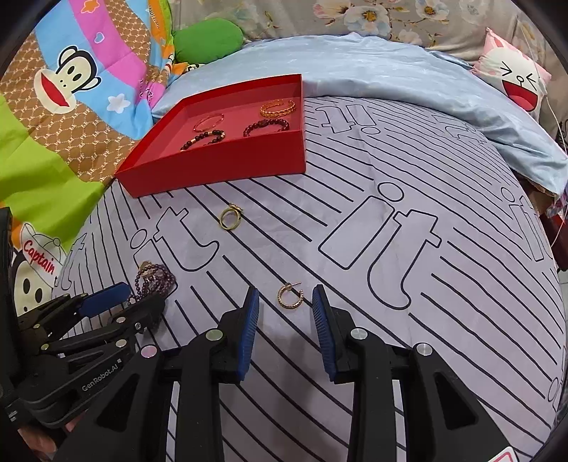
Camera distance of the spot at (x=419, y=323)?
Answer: About 4.7 in from the camera.
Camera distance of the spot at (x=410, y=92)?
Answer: About 11.1 in from the camera.
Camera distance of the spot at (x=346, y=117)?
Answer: About 10.9 in from the camera.
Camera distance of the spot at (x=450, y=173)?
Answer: About 7.4 in from the camera.
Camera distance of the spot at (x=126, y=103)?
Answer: About 13.7 in from the camera.
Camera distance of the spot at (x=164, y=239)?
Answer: About 7.8 in from the camera.
